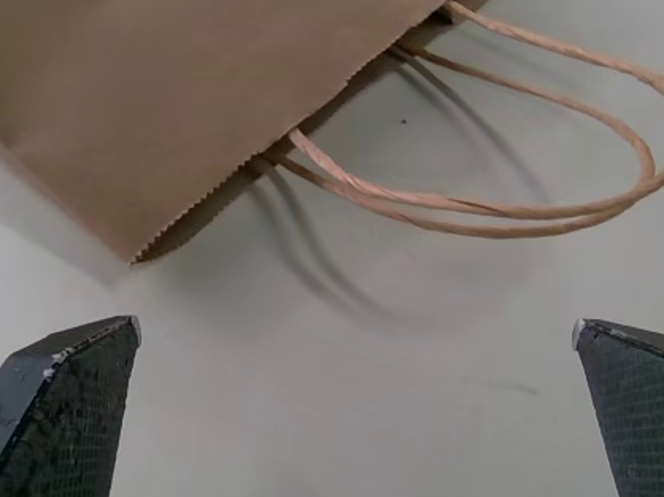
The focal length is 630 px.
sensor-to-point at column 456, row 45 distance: 23.7 centimetres
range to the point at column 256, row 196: 18.9 centimetres
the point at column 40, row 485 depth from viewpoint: 6.2 centimetres
